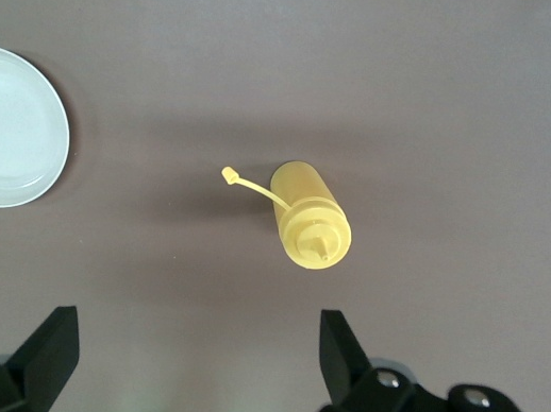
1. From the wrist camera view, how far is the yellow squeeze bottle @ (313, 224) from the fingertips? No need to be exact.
21 centimetres
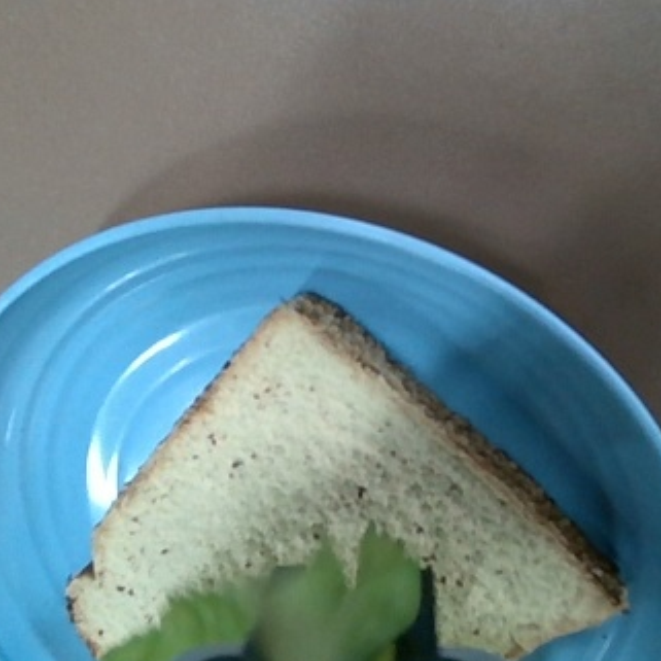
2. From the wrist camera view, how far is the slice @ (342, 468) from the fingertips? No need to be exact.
4 centimetres
